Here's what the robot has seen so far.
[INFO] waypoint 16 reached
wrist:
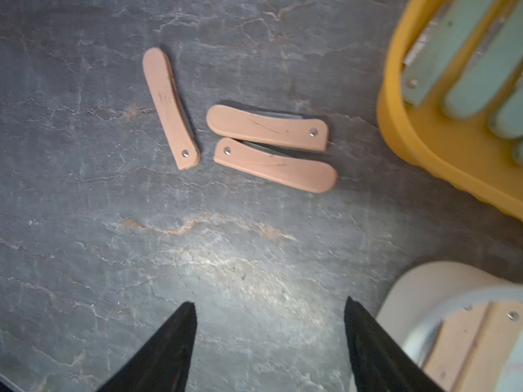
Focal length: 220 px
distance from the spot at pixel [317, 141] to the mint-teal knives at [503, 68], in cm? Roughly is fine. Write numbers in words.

Twelve centimetres

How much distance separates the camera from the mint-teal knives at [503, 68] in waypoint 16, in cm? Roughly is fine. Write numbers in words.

Thirteen centimetres

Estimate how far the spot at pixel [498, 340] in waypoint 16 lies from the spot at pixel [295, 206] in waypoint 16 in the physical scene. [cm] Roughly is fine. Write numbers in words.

Sixteen centimetres

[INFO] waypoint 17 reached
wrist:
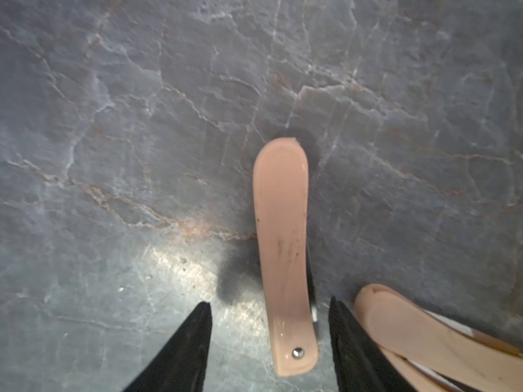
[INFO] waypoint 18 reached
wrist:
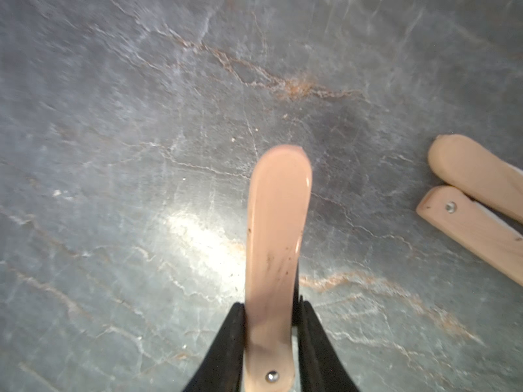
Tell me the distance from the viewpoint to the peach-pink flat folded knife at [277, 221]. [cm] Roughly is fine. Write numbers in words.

Eight centimetres

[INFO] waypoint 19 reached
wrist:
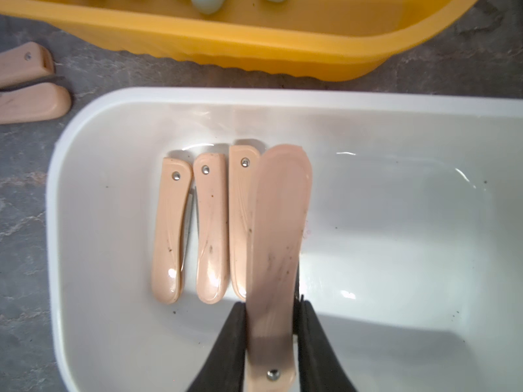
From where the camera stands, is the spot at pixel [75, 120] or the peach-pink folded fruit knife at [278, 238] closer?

The peach-pink folded fruit knife at [278, 238]

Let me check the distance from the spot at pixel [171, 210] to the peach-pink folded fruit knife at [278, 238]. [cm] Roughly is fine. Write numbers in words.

Ten centimetres

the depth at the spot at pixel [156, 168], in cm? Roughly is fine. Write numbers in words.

Sixteen centimetres

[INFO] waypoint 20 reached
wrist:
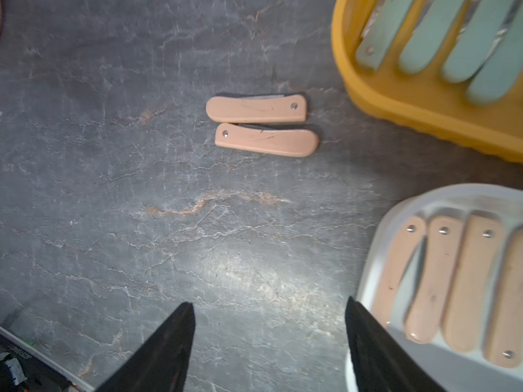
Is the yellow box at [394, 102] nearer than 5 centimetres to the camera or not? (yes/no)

No

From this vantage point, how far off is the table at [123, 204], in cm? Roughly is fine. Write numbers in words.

Twenty-six centimetres

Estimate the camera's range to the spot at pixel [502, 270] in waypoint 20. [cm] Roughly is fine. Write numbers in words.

Sixteen centimetres

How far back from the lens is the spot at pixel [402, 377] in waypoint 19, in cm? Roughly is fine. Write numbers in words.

Fifteen centimetres

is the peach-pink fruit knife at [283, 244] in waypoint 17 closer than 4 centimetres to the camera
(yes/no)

No

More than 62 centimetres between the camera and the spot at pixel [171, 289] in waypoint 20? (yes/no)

No

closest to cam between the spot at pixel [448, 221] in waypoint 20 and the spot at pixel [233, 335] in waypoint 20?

The spot at pixel [448, 221] in waypoint 20

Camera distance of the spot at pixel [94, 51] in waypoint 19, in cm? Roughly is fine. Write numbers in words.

Sixteen centimetres

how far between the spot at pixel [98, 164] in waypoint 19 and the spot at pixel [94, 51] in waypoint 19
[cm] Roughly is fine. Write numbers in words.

Ten centimetres

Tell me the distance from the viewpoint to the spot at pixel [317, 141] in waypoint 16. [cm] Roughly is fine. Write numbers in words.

Sixteen centimetres

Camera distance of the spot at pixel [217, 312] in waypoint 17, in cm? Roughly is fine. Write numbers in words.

Ten centimetres

